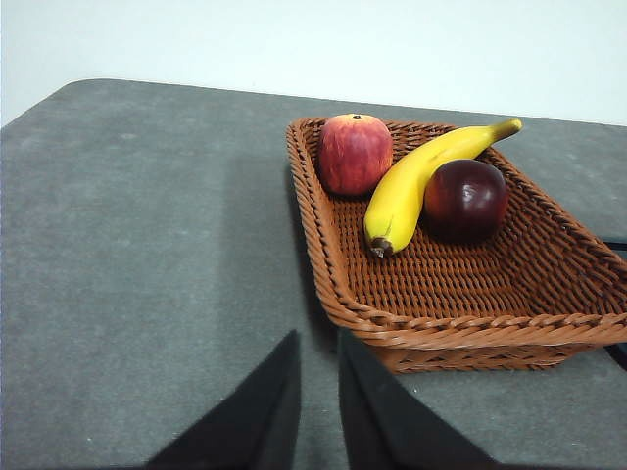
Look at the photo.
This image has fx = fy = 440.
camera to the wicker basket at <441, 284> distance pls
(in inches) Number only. 12.8
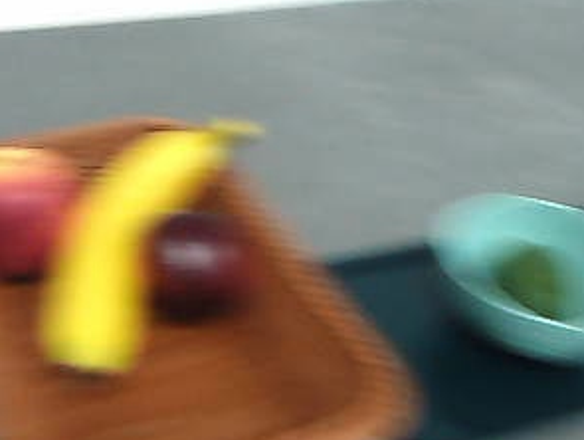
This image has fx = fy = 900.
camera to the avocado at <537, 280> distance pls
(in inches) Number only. 21.5
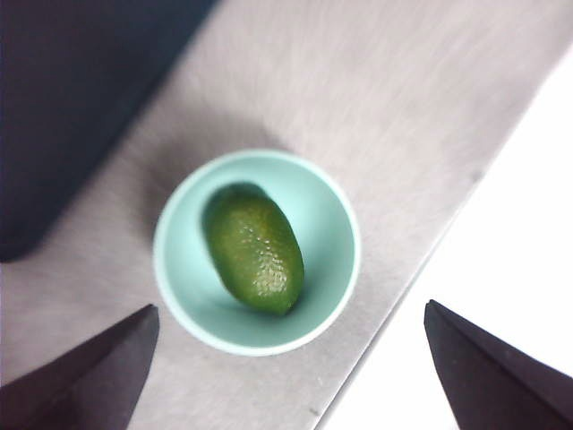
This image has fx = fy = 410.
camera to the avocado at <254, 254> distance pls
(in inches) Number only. 9.6
